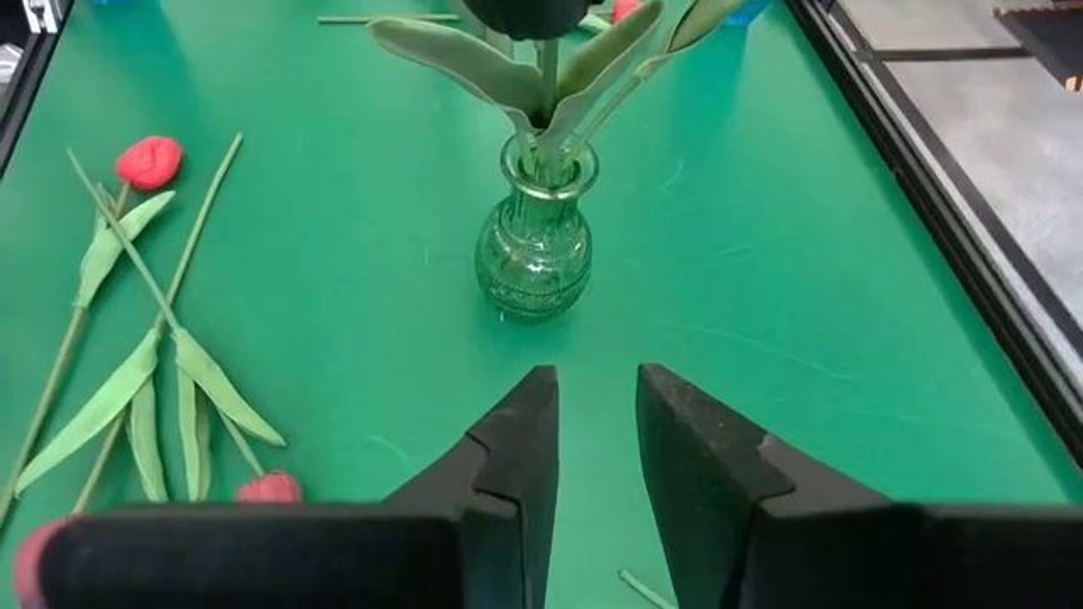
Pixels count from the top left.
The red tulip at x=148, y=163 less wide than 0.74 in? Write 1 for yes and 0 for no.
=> 0
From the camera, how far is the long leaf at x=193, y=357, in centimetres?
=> 33.0 cm
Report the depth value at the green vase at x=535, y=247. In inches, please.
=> 12.5 in
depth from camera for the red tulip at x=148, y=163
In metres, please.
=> 0.395 m
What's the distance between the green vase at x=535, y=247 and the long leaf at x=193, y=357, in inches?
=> 8.5 in
